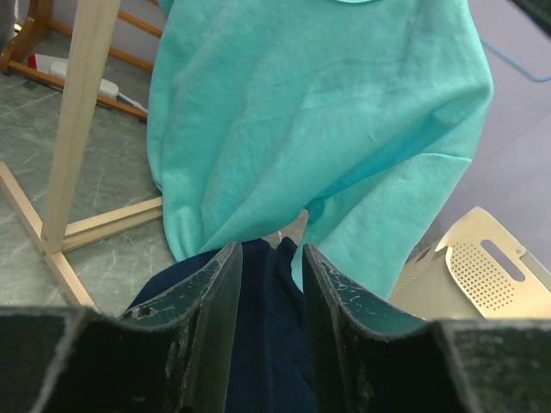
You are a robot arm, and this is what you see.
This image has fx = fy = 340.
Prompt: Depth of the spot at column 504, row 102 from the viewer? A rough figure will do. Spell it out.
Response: Eighty-seven centimetres

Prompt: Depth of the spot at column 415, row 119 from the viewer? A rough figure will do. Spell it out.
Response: Twenty-six centimetres

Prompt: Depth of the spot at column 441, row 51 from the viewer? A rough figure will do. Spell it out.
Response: Twenty-five centimetres

